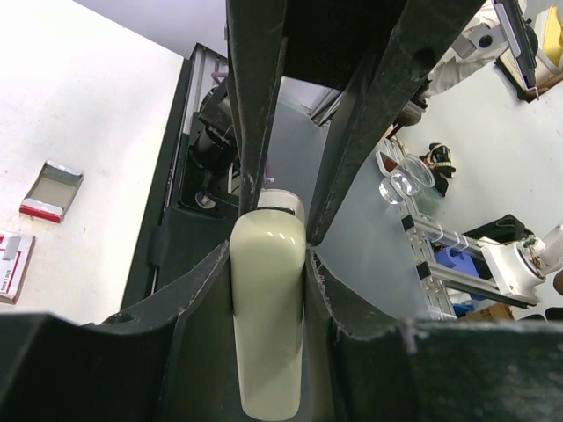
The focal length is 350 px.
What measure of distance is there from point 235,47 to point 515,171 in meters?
2.495

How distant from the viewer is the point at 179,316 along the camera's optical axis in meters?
0.074

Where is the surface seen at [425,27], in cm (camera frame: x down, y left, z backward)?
(-5.5, -4.2, -10.0)

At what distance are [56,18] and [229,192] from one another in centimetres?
37.8

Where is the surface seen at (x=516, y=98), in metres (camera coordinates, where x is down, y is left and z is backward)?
(-0.749, -1.530, -2.205)

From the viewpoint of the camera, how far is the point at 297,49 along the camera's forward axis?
14.2 cm

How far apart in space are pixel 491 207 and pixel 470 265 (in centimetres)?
162.1

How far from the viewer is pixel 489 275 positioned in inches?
33.74

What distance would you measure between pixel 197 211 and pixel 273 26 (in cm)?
39.2

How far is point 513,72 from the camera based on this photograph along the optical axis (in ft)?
7.375

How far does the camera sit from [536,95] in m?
2.110

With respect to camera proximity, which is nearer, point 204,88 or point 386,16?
point 386,16

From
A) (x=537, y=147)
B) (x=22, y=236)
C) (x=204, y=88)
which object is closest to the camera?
(x=22, y=236)

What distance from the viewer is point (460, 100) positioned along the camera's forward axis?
253.0 centimetres

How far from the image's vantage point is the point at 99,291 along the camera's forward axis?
35.5 cm

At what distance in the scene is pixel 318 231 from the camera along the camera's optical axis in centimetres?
14.2

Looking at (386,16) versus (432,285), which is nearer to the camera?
(386,16)

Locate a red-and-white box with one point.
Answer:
[10, 264]
